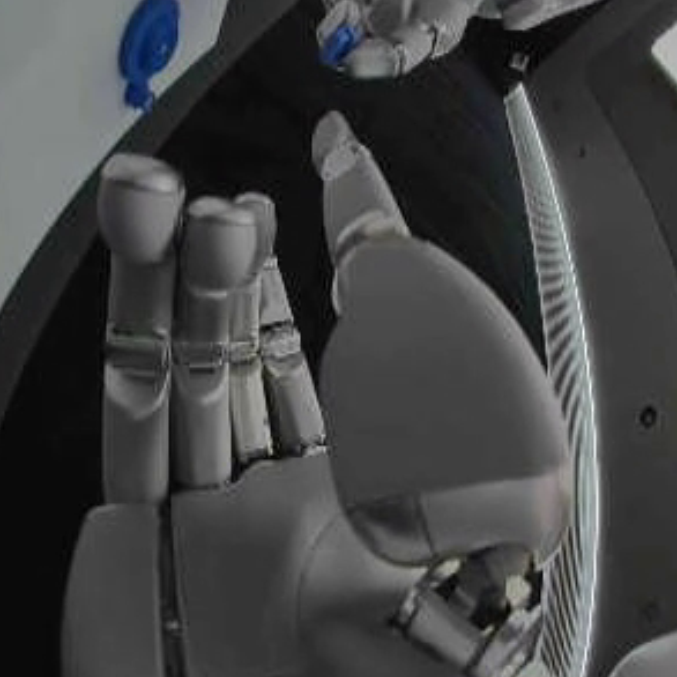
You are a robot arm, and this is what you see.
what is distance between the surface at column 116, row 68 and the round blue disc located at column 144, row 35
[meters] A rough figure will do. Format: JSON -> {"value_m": 0.03}
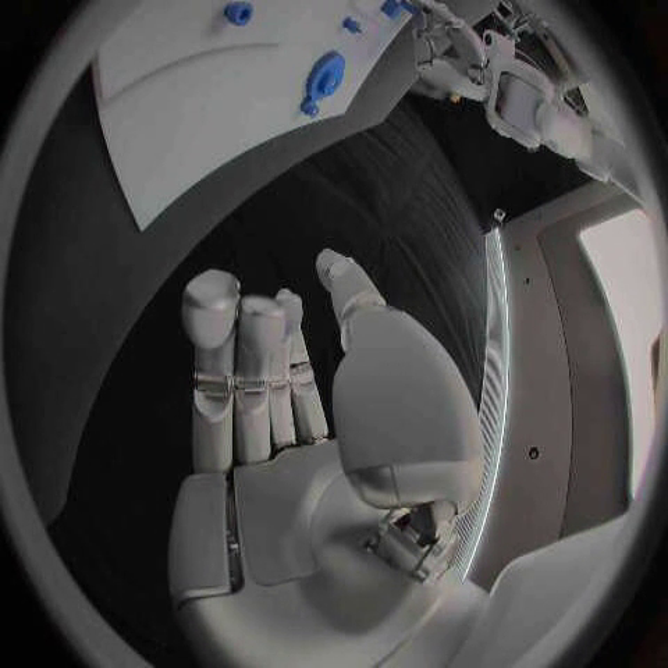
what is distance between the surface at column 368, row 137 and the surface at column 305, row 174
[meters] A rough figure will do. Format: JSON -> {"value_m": 0.66}
